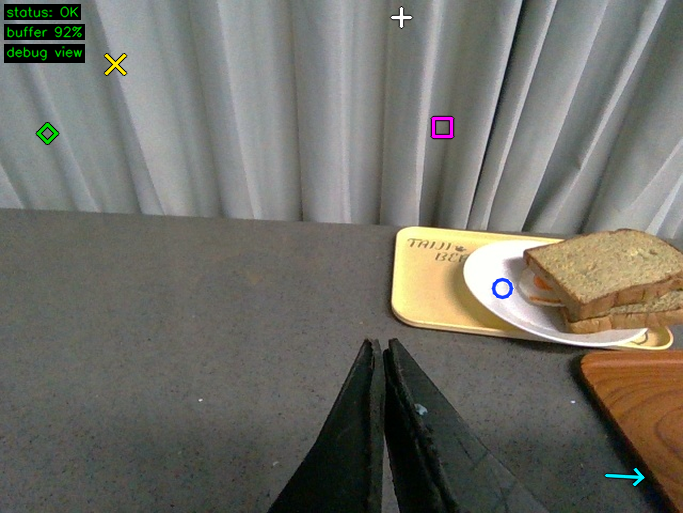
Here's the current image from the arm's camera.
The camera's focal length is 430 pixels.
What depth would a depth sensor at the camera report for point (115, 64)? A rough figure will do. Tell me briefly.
Looking through the camera, point (115, 64) is about 0.56 m away.
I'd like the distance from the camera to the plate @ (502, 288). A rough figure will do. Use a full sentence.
The distance from the camera to the plate @ (502, 288) is 0.54 m.
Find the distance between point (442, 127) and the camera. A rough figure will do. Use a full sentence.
The estimated depth of point (442, 127) from the camera is 0.63 m.
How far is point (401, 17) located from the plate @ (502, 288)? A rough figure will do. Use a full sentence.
The Euclidean distance from point (401, 17) to the plate @ (502, 288) measures 0.36 m.
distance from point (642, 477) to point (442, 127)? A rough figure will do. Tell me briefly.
Point (642, 477) and point (442, 127) are 0.48 m apart.
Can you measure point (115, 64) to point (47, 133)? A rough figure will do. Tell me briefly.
The distance of point (115, 64) from point (47, 133) is about 0.19 m.
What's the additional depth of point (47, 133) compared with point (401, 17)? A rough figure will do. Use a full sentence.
Compared with point (401, 17), point (47, 133) is farther from the lens by 0.11 m.
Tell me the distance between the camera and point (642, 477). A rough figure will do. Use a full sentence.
The distance from the camera to point (642, 477) comes out to 0.34 m.
